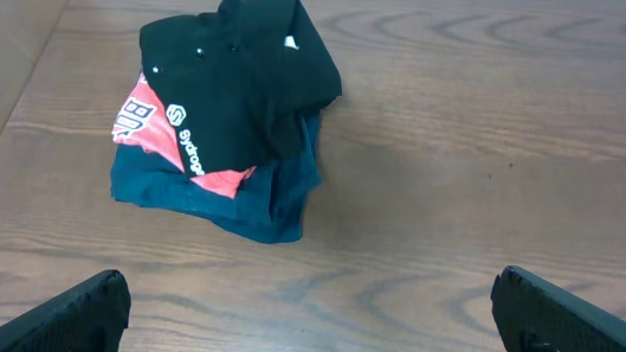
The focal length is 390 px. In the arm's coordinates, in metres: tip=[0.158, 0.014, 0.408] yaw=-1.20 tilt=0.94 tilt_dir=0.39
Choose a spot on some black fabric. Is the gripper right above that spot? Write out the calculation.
Black fabric: at (246, 84)
Where the gripper would land: (315, 340)
Gap right in the picture: about -0.077 m
Gap up in the picture: about 0.253 m
Picture right, in the arm's axes = (cos(yaw), sin(yaw)) = (cos(-1.20), sin(-1.20)) = (0.362, -0.932)
Picture up, in the arm's axes = (-sin(yaw), cos(yaw)) = (0.932, 0.362)
Move = gap right * picture right + gap up * picture up = -0.077 * (0.362, -0.932) + 0.253 * (0.932, 0.362) = (0.208, 0.163) m
New position = tip + move = (0.158, 0.014) + (0.208, 0.163) = (0.366, 0.177) m
Distance to move = sqrt(0.208^2 + 0.163^2) = 0.264 m
Lined up (within 0.02 m)? 0.264 >= 0.02, so no
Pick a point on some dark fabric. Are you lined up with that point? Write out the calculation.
Dark fabric: at (263, 215)
Where the gripper would land: (315, 340)
Gap right in the picture: about -0.062 m
Gap up in the picture: about 0.130 m
Picture right, in the arm's axes = (cos(yaw), sin(yaw)) = (cos(-1.20), sin(-1.20)) = (0.362, -0.932)
Picture up, in the arm's axes = (-sin(yaw), cos(yaw)) = (0.932, 0.362)
Move = gap right * picture right + gap up * picture up = -0.062 * (0.362, -0.932) + 0.130 * (0.932, 0.362) = (0.099, 0.105) m
New position = tip + move = (0.158, 0.014) + (0.099, 0.105) = (0.257, 0.119) m
Distance to move = sqrt(0.099^2 + 0.105^2) = 0.144 m
Lined up (within 0.02 m)? 0.144 >= 0.02, so no
